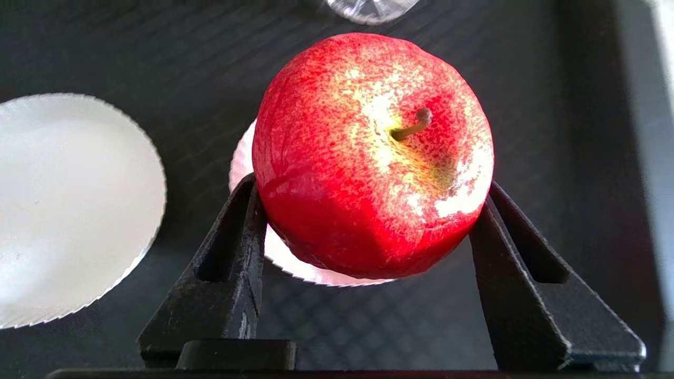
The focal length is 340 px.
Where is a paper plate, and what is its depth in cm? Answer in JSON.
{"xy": [82, 182], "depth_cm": 16.5}
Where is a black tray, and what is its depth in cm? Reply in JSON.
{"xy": [181, 62], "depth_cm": 18.9}
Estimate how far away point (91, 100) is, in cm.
16.6
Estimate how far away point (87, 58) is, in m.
0.187
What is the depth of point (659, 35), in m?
0.185
